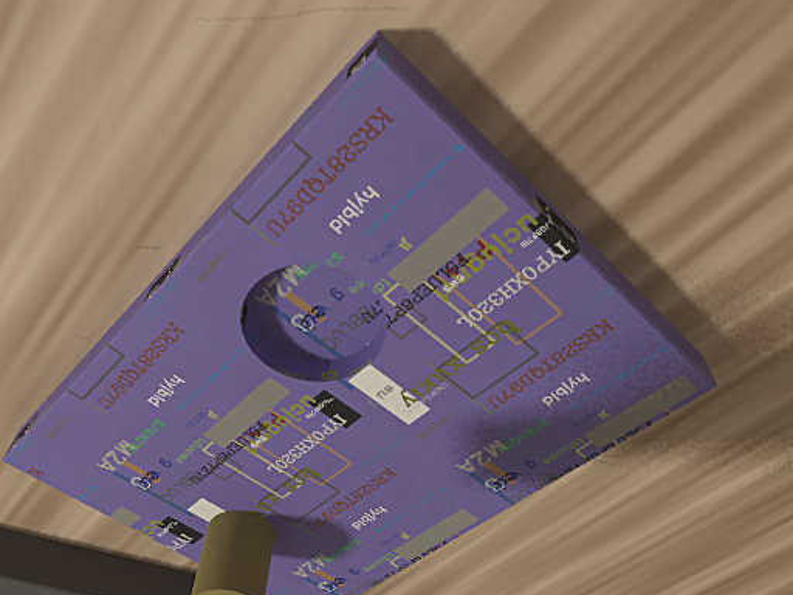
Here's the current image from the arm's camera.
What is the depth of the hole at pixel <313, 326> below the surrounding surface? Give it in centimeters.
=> 0.6 centimetres
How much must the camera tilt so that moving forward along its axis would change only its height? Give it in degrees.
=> 35 degrees
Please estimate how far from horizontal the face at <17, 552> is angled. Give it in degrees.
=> 90 degrees
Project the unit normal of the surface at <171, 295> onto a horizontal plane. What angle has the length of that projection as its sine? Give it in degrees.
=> 1 degree
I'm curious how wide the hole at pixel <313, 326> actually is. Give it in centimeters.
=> 2.6 centimetres
